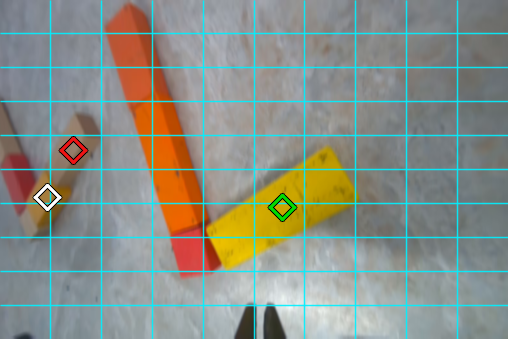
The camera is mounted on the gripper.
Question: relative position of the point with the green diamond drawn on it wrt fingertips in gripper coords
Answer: 0.4 inches to the right; 1.1 inches up; 1.7 inches forward

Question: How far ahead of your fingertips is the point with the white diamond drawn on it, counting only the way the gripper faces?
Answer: 5.1 inches

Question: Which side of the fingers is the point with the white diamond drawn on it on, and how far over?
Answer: 8.6 inches to the left

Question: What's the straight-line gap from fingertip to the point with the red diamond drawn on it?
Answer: 8.4 inches

